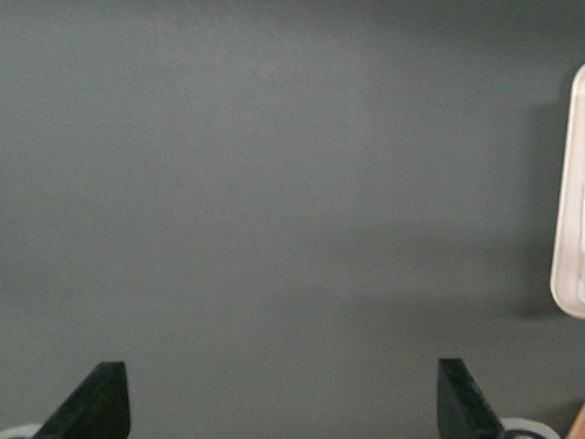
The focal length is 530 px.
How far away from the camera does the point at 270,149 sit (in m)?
0.55

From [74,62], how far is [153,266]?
231mm

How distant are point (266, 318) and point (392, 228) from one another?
0.17m

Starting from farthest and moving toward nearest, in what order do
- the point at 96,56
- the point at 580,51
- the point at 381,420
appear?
the point at 381,420 > the point at 96,56 > the point at 580,51

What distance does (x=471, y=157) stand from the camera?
1.743 ft

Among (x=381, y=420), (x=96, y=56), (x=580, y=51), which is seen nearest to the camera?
(x=580, y=51)

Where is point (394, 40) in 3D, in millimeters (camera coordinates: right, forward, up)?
(103, 518, 180)

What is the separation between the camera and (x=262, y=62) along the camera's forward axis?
0.54 m

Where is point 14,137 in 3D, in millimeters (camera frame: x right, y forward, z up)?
(-298, 577, 89)

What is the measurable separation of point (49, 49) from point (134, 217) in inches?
7.70

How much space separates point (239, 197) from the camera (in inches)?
22.16

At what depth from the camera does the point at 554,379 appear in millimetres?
566

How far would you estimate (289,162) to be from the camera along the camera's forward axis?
55.1 centimetres

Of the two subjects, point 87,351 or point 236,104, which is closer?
point 236,104

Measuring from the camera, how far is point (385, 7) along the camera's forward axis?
20.20 inches

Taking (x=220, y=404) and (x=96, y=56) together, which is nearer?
(x=96, y=56)

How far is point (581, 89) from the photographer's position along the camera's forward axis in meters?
0.51

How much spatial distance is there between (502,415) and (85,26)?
0.61 metres

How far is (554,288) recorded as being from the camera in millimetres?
541

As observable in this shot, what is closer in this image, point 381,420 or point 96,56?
point 96,56

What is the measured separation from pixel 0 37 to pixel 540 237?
0.60 m

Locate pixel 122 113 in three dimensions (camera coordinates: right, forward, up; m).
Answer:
(-0.179, 0.560, 0.112)

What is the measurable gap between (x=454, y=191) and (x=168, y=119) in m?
0.31
